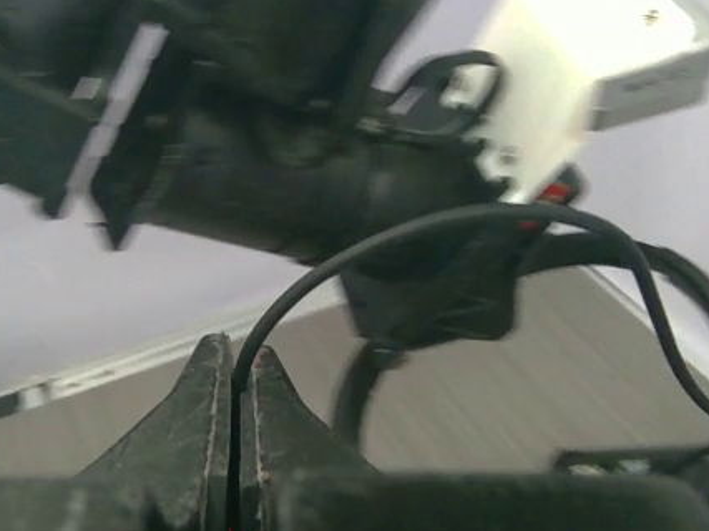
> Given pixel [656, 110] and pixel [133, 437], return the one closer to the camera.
Pixel [133, 437] sits closer.
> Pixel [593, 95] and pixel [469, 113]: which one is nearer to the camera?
Pixel [593, 95] is closest.
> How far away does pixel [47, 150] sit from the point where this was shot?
Close to 0.184 metres.
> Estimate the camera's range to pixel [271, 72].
That's 0.187 metres.
